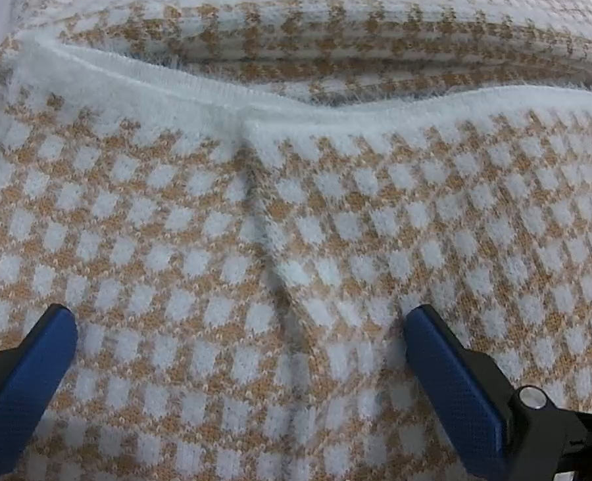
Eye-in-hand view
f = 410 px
Operator: Between point [90, 34] and point [512, 423], which is at greater depth?
Robot: point [90, 34]
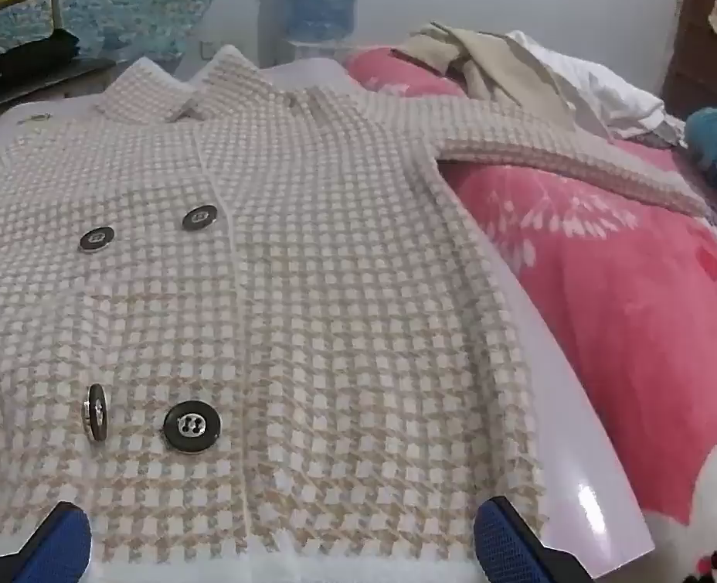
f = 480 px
Operator: Between point [36, 197] and point [611, 347], which is at greater depth?
Robot: point [36, 197]
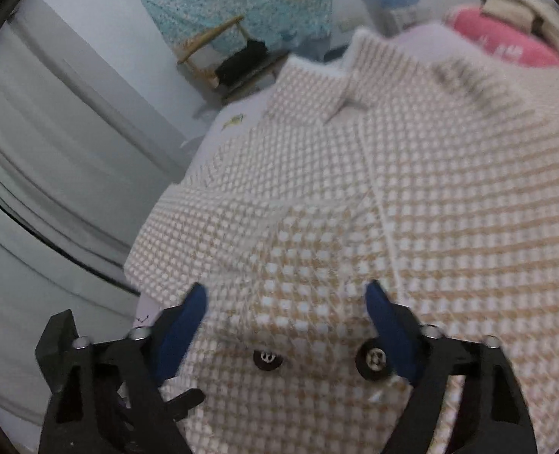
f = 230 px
Operator: Between point [417, 214] and point [100, 257], which is at greater depth?
Robot: point [100, 257]
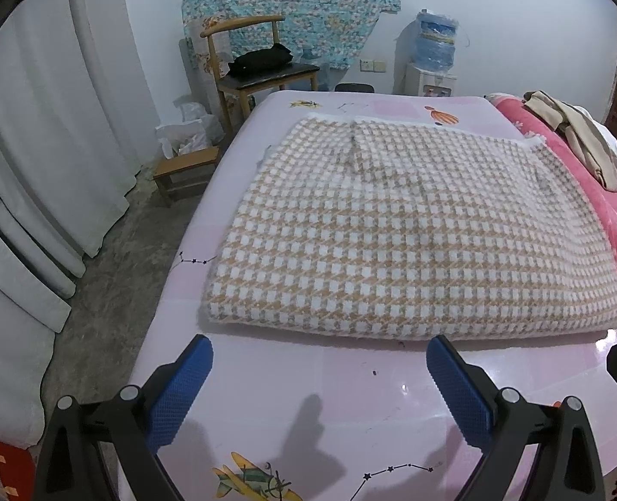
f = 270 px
Operator: Between point [121, 198] and point [134, 315], which is at greater depth?
Robot: point [121, 198]
